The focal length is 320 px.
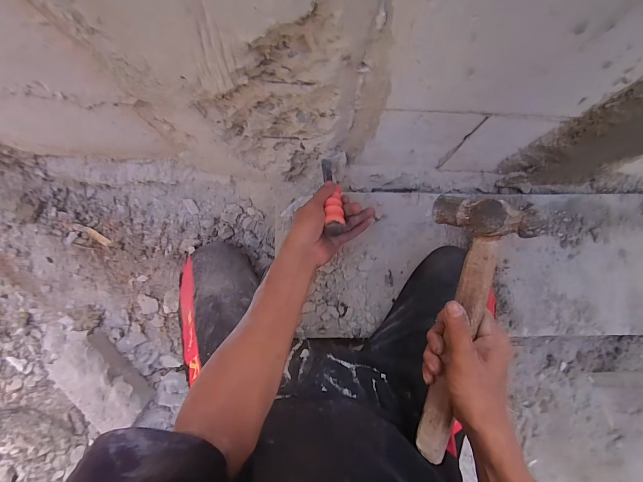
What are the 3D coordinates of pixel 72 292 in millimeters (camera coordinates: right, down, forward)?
(-545, 112, 692)

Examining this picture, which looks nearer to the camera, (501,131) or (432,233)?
(501,131)

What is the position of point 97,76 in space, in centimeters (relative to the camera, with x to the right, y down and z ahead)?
(-28.1, -20.6, 39.5)

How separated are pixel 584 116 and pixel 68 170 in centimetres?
90.5

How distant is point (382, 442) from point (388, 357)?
14.2cm

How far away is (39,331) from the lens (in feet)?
2.29

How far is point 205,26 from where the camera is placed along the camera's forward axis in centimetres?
30.1

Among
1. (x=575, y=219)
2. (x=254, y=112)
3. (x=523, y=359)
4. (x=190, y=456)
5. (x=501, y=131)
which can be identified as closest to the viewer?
(x=190, y=456)

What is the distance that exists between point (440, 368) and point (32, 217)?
2.712 ft

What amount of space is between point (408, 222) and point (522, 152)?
23.8 cm

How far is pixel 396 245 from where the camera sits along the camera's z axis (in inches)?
25.86

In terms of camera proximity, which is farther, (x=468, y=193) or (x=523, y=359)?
(x=523, y=359)

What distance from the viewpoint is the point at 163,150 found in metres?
0.59

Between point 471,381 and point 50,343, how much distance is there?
2.767 feet

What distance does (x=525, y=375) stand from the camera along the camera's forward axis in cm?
77.7

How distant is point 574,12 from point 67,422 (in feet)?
3.53

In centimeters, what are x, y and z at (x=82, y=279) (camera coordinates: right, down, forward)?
(-52.1, 8.4, 69.0)

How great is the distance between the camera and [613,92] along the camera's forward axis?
1.371ft

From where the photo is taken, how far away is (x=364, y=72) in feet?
1.23

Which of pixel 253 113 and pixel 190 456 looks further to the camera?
pixel 253 113

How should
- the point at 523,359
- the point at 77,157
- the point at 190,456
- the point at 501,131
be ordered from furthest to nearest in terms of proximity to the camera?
the point at 523,359 > the point at 77,157 > the point at 501,131 > the point at 190,456

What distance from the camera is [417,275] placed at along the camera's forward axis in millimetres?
566

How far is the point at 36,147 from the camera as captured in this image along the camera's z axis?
584mm
